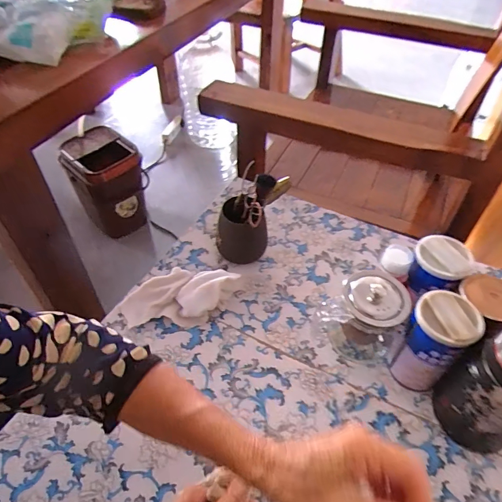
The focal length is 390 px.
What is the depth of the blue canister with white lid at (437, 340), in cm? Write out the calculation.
Edge pixels: (391, 376), (467, 300)
True size ≈ 12.5 cm
Size in the image = sqrt((467 - 391)^2 + (376 - 300)^2) = 107 px
Depth = focal length * true size / size in the image = 390 * 12.5 / 107 = 45.6 cm
